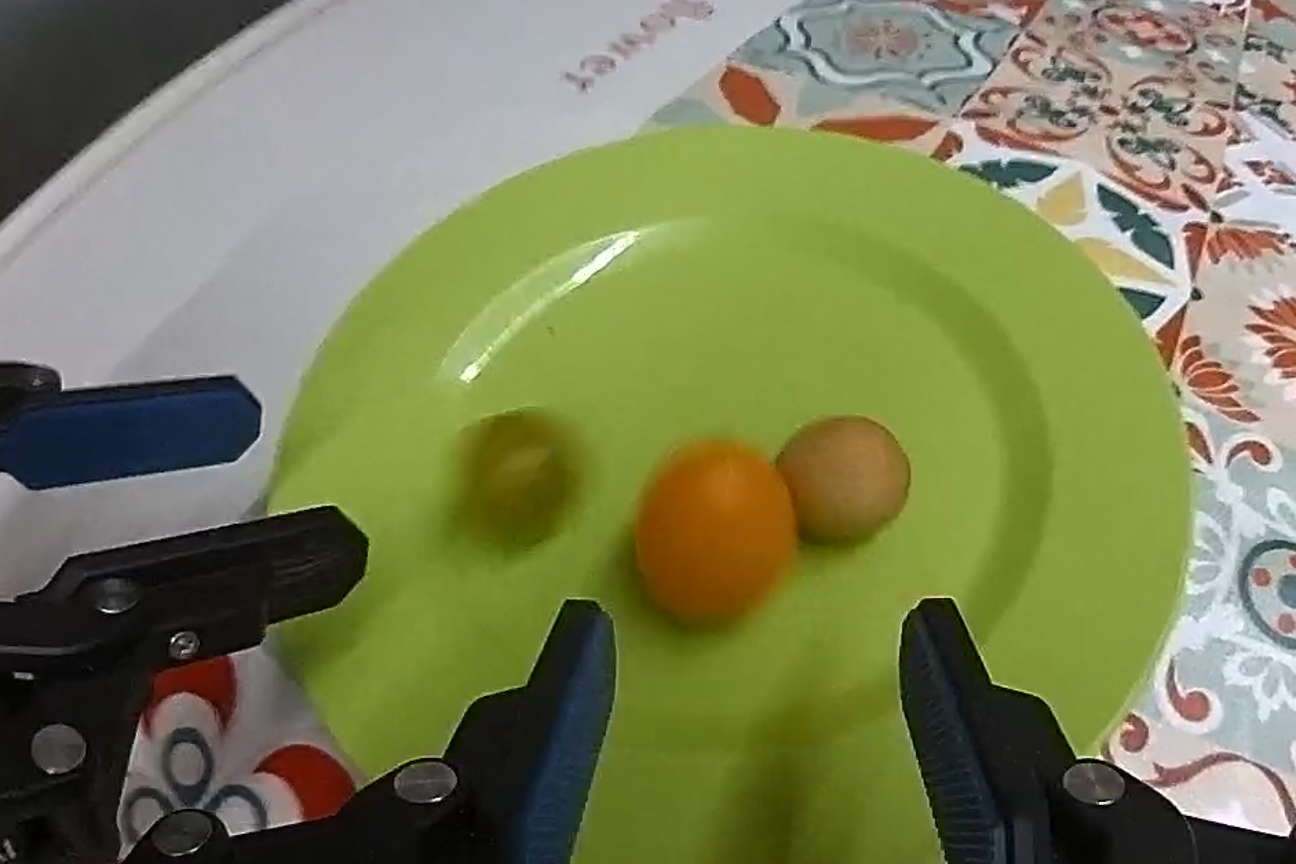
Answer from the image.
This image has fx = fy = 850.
Camera distance of the orange at pixel <718, 528>?
1) 161 millimeters 2) 80 millimeters 3) 39 millimeters
1
distance from camera to the floral table runner?
1) 351 millimeters 2) 493 millimeters
1
20 millimeters of clearance, enough for the orange at pixel <718, 528>?
1) Yes 2) No
2
